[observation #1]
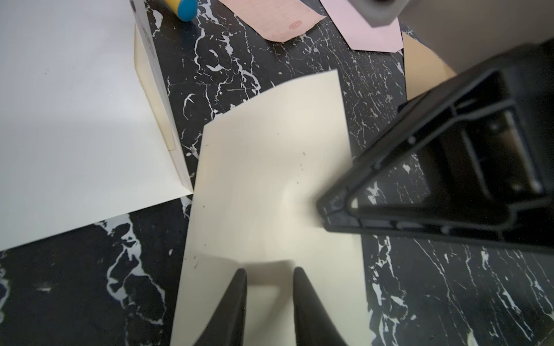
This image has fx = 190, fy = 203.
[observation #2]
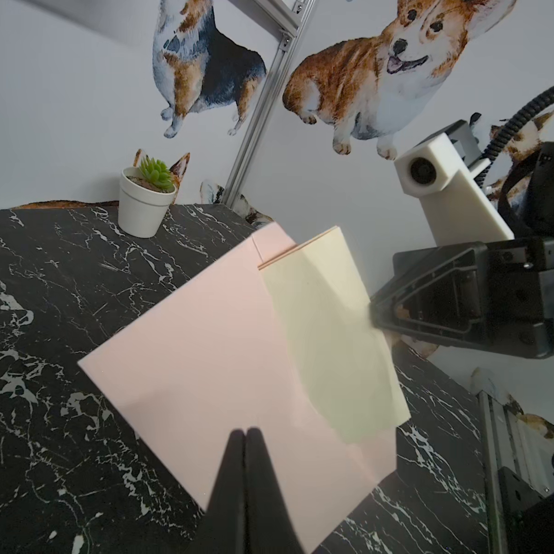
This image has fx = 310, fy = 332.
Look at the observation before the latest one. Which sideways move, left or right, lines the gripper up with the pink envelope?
right
